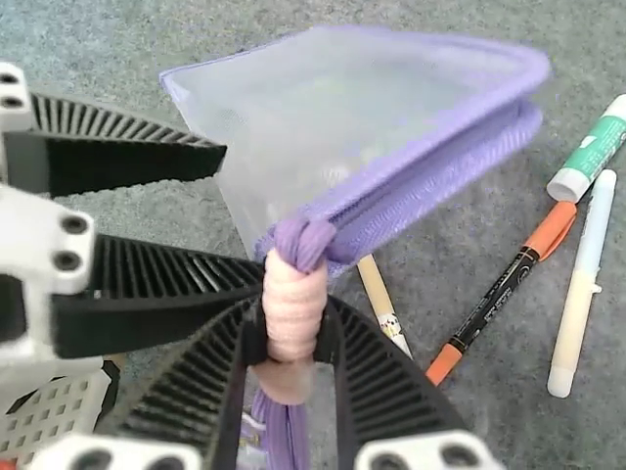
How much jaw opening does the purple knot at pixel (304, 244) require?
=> 1.4 cm.
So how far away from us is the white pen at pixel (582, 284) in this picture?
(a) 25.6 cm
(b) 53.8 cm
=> a
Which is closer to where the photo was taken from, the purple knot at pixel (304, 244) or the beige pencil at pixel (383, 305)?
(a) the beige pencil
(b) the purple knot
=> b
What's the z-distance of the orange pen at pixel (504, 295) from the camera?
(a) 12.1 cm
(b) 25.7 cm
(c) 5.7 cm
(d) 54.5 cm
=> b
